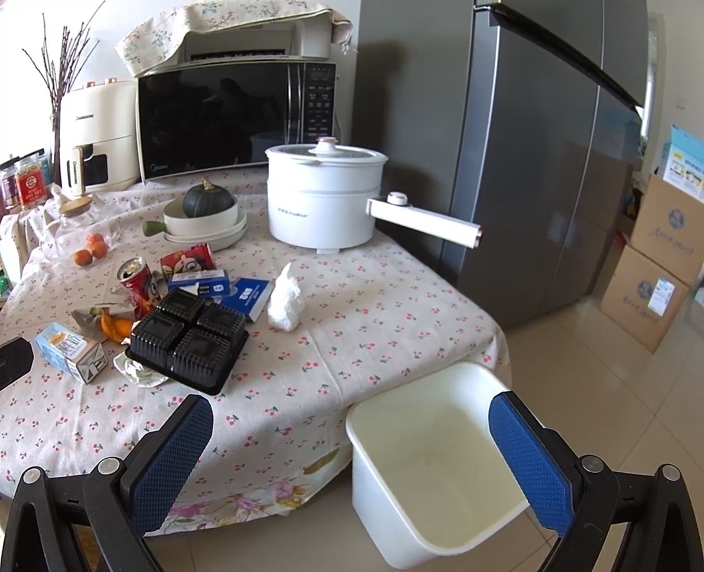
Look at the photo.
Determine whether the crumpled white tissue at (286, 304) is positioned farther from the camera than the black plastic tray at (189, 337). yes
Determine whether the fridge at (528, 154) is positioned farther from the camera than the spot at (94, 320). yes
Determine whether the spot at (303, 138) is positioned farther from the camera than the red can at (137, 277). yes
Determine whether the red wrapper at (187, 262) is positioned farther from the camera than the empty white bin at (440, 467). no
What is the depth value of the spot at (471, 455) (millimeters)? about 466 millimeters
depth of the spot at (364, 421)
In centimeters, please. about 38.3 centimeters
